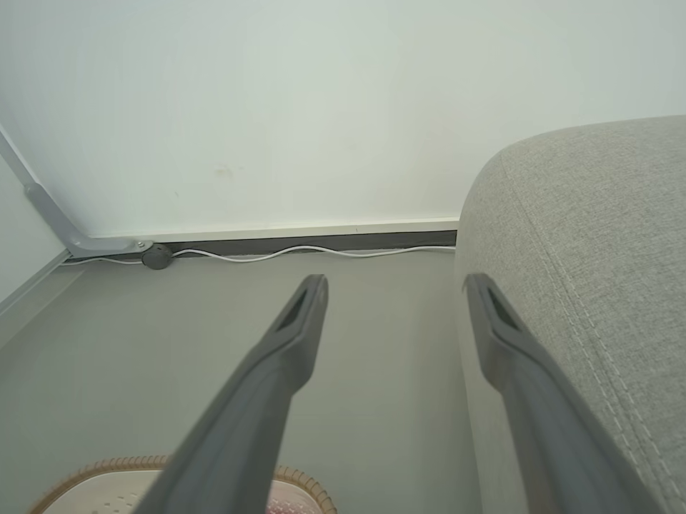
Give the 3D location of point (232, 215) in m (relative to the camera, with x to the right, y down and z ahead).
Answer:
(-0.236, -0.089, 0.798)

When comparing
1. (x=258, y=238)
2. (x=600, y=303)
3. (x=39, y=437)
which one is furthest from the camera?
(x=258, y=238)

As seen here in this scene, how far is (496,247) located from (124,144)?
2.433 ft

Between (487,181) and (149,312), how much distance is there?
0.69 m

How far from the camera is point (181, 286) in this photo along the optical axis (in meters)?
0.79

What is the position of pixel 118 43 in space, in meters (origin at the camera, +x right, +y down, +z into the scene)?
(-0.366, -0.349, 0.603)

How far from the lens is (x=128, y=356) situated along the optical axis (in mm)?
659

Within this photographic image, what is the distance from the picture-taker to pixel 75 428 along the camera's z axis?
565mm

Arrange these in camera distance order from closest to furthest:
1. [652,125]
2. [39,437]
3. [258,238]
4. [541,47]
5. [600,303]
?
1. [600,303]
2. [652,125]
3. [541,47]
4. [39,437]
5. [258,238]

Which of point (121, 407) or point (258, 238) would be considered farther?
point (258, 238)

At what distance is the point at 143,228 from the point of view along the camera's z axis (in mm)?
864

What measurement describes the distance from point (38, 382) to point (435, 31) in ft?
2.88

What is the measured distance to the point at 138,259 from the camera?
90.2 centimetres

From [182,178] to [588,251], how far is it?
2.462 ft

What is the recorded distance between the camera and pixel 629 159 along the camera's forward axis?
23.1 cm

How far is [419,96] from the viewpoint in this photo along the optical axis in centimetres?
56.5

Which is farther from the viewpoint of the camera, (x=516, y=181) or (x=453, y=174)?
(x=453, y=174)

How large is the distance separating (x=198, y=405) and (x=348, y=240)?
0.41 meters

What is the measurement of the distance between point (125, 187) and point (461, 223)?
0.73 m

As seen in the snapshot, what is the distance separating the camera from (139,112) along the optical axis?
677 millimetres

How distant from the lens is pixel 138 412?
1.847ft

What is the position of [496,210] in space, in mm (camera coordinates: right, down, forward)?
(129, -39, 283)

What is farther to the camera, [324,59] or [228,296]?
[228,296]
